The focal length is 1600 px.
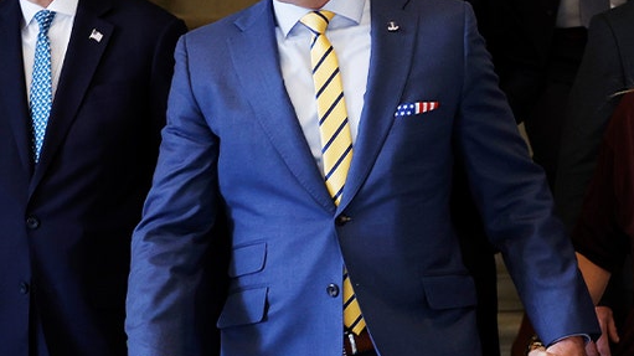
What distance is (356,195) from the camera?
9.72ft

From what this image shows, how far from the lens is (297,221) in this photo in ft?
9.82

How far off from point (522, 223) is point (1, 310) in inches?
48.6

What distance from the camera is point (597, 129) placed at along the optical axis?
3.90m

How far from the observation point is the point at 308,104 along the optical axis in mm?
3059

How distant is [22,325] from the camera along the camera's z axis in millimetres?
3564

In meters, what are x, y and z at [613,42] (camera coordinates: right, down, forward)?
(0.76, -0.35, 4.08)

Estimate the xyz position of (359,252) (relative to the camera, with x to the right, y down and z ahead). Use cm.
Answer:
(8, 14, 295)

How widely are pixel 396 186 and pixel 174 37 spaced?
0.96 m

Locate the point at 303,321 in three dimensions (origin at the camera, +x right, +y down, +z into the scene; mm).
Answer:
(-25, 265, 2986)

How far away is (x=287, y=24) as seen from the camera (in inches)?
122

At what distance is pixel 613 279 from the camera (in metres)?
4.46

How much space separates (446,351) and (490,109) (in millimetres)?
482

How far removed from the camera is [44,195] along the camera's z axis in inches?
141

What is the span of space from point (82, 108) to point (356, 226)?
0.91 meters

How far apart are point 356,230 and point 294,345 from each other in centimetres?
25

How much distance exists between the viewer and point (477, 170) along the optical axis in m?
3.11

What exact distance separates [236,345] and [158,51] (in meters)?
0.89
